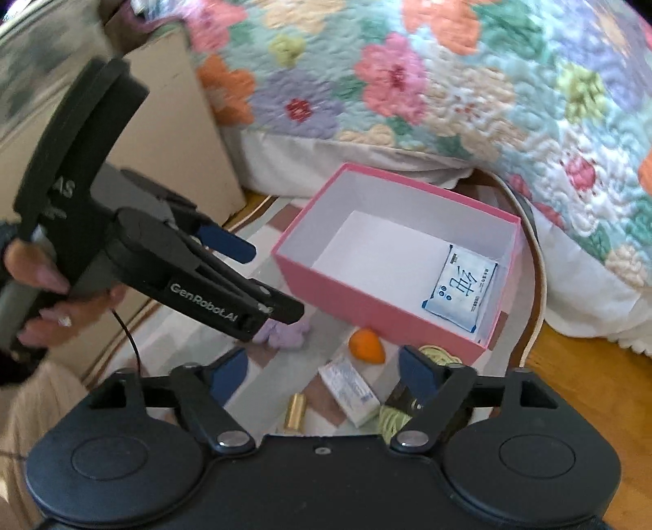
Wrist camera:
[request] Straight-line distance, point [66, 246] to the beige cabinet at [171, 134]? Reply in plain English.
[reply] Between point [66, 246] and the beige cabinet at [171, 134], the distance is 38.2 cm.
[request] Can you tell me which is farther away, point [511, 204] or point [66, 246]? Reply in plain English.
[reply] Ranking point [511, 204] and point [66, 246] by depth, the farther comes out as point [511, 204].
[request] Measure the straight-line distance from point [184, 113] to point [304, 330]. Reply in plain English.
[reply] The vector from point [184, 113] to point [304, 330] has a length of 38.5 cm.
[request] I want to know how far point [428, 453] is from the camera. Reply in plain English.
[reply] The z-distance from the camera to point [428, 453] is 5.4 cm.
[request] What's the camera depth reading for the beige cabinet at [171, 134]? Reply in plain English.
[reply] In camera coordinates, the beige cabinet at [171, 134] has a depth of 39.1 cm.
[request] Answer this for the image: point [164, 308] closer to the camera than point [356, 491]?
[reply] No.
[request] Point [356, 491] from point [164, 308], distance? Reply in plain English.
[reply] A string stretched from point [356, 491] to point [164, 308] would measure 51.9 cm.
